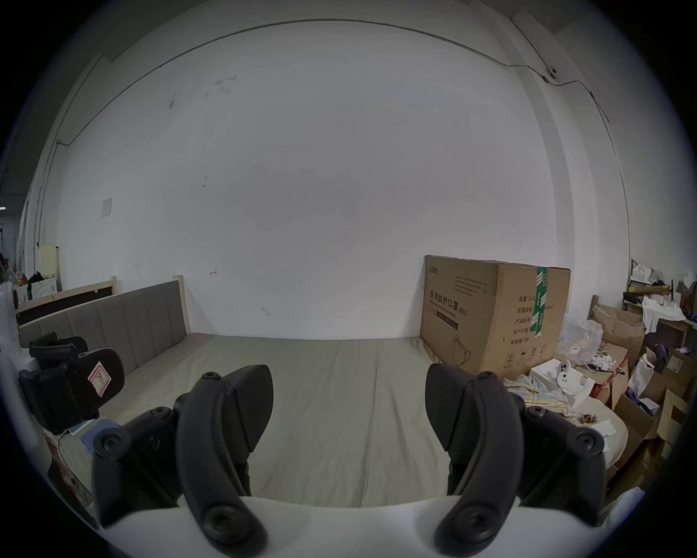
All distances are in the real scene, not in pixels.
The point at column 378, row 196 lies at a distance from the point at column 272, row 241 of about 622 mm.
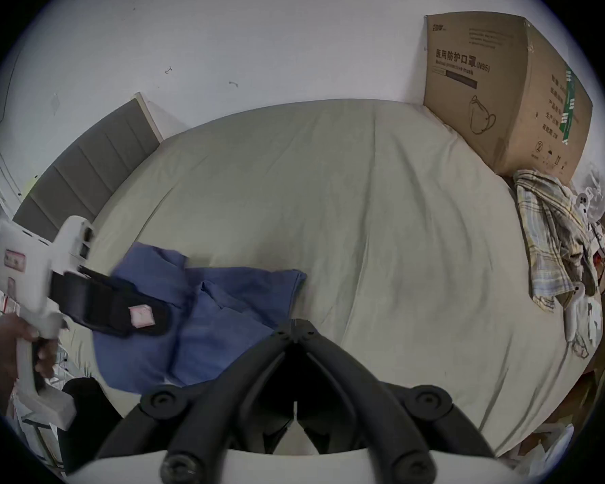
The point at column 160, row 211 lies at a distance from the point at column 322, row 80 of about 838 mm.
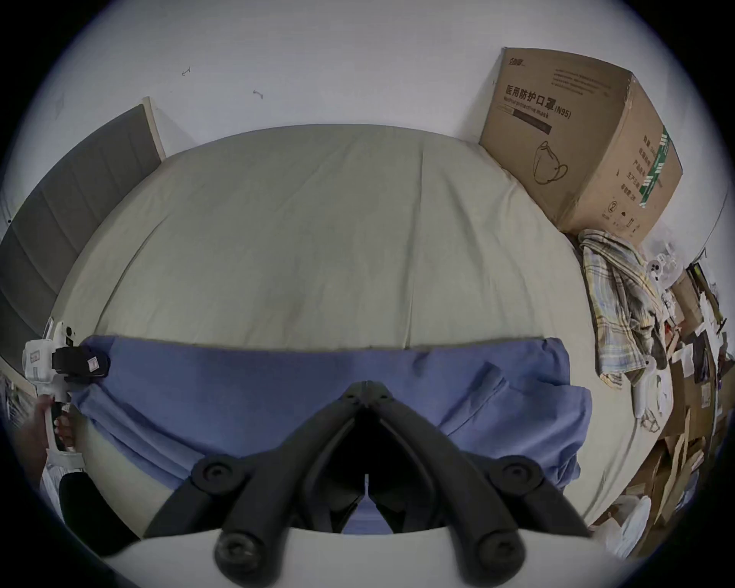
The point at column 211, row 211 lies at a distance from the point at column 410, row 298 of about 373 mm.
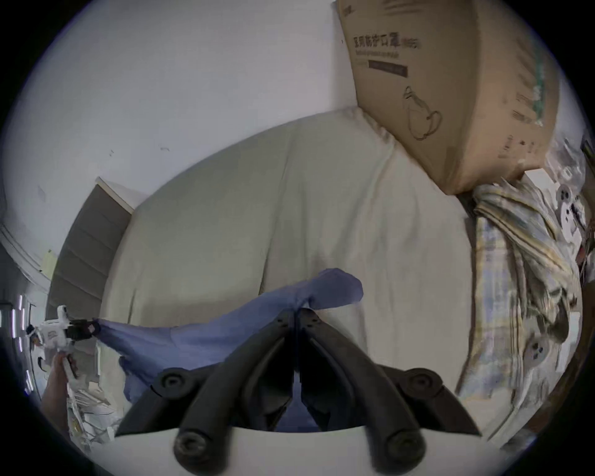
The point at column 190, row 266 lies at a distance from the point at column 287, row 104 of about 691 mm.
